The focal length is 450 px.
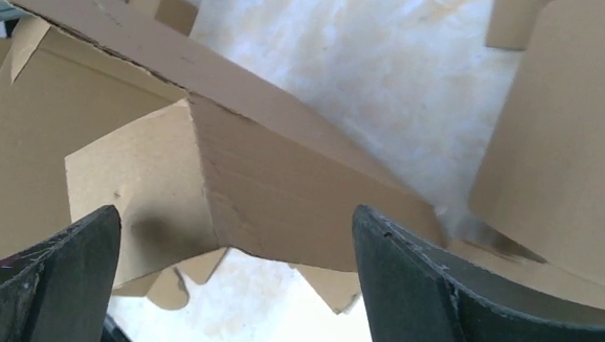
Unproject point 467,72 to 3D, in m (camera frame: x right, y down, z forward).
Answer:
(0.132, -0.080, 0.381)

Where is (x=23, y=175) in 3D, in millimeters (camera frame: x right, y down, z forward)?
(-208, 4, 314)

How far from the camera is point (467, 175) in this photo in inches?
14.33

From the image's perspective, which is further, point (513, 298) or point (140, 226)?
point (140, 226)

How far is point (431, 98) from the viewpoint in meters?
0.393

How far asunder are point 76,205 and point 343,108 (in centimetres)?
31.5

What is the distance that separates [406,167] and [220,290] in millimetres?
233

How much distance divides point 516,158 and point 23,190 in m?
0.356

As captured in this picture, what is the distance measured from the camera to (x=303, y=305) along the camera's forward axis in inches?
16.49

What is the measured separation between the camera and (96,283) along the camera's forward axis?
0.383 feet

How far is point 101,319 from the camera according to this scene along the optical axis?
0.120m

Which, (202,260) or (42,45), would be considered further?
(202,260)

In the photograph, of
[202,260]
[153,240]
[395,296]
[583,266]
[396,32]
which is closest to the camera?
[395,296]

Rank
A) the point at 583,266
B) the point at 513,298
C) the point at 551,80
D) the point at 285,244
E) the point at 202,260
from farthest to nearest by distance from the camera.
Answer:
the point at 202,260 > the point at 551,80 > the point at 583,266 > the point at 285,244 > the point at 513,298

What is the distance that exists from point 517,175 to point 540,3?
0.132m

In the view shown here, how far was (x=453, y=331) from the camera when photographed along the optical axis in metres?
0.082

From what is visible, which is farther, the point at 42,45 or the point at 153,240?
the point at 42,45

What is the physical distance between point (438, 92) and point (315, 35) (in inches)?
6.12

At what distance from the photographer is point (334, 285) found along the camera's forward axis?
0.405m

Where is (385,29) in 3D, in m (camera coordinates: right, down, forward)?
(0.077, -0.134, 0.434)

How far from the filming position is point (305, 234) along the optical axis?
190mm

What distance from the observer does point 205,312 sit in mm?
484
